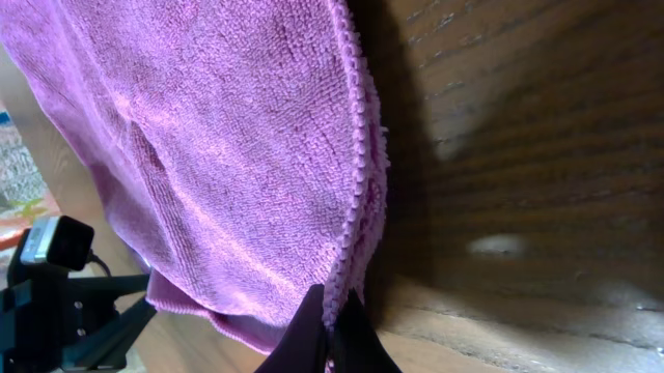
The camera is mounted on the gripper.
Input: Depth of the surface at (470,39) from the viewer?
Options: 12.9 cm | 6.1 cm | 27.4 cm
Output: 6.1 cm
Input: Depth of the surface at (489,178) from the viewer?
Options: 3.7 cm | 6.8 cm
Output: 6.8 cm
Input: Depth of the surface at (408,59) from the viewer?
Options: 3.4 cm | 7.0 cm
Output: 7.0 cm
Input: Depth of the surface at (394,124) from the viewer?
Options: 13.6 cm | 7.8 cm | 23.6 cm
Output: 7.8 cm
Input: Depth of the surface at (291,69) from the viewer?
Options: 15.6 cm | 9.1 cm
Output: 9.1 cm
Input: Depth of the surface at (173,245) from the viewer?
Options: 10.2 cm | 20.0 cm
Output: 20.0 cm
